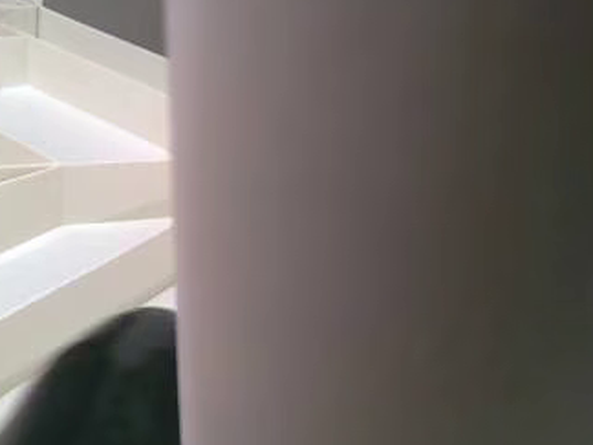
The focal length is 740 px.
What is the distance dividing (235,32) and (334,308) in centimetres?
2.1

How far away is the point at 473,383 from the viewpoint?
0.174ft

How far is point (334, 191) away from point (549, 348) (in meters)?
0.019

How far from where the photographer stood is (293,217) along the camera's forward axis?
2.10 inches

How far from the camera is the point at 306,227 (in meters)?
0.053

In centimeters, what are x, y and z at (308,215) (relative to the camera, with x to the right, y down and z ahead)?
(0.1, -0.1, 5.3)

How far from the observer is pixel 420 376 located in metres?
0.054

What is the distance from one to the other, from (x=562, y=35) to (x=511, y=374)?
0.023m

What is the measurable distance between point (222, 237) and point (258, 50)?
0.049 feet

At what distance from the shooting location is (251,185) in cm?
5.4

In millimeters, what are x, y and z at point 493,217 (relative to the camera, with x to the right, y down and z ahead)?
(13, 0, 49)

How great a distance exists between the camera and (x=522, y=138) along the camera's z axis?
48 millimetres

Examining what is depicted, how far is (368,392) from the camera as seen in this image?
5.5 cm

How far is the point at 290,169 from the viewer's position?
0.052m

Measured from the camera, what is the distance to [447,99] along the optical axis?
4.8cm

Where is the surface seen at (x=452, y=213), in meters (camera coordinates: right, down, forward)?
(0.011, -0.001, 0.050)

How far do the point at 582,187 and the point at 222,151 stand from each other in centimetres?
2.5
